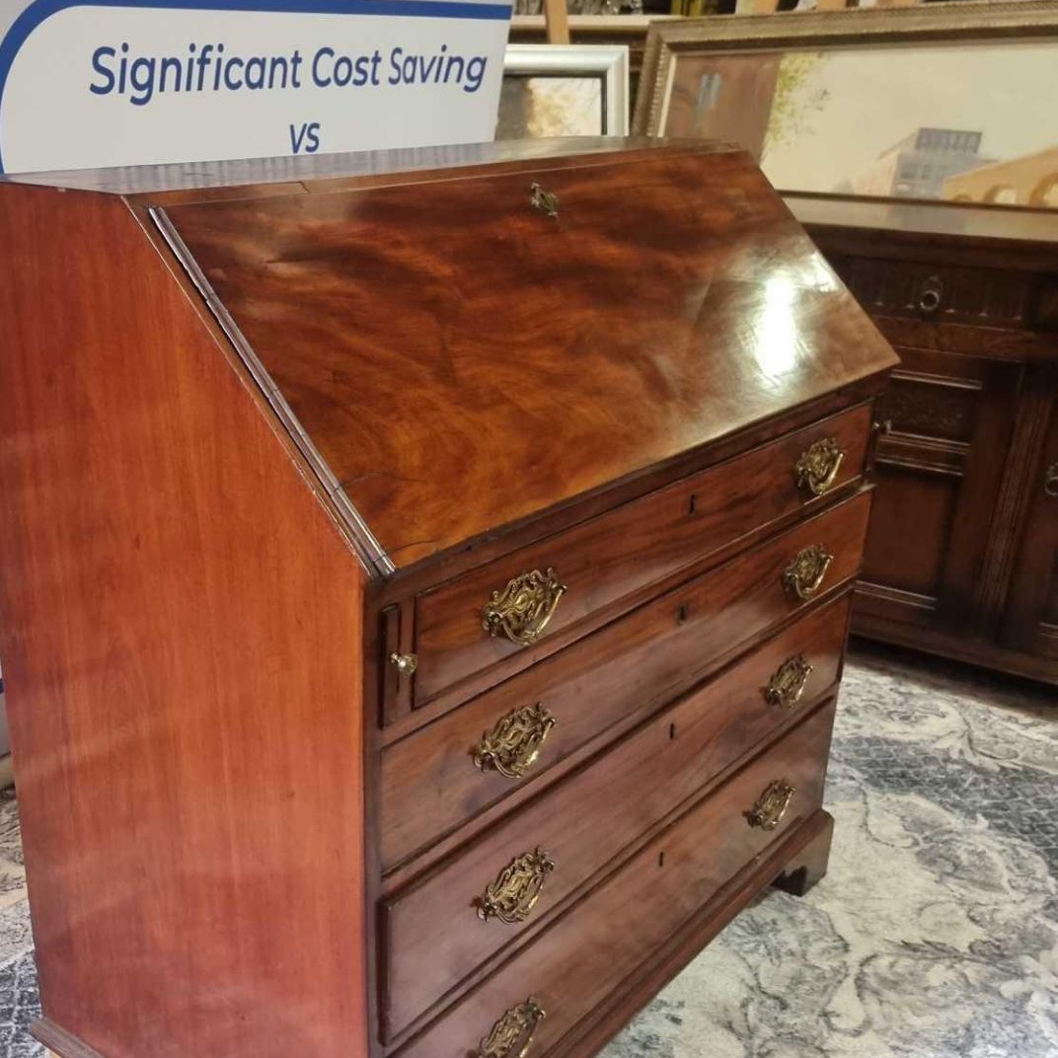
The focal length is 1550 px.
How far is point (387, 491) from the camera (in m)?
1.33
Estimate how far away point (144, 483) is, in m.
1.45
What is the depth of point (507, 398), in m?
1.49
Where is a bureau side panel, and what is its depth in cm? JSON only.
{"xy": [174, 684], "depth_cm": 151.3}
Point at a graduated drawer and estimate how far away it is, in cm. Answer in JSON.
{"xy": [590, 955], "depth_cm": 181.2}
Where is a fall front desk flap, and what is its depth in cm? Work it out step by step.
Location: (520, 328)
Endpoints: (230, 328), (862, 311)
Span in the image = sqrt((862 - 230)^2 + (328 - 311)^2) = 632 px
Physical span ≈ 63.2 cm
Distance = focal length * physical span / span in the image = 1550 * 63.2 / 632 = 155.0 cm
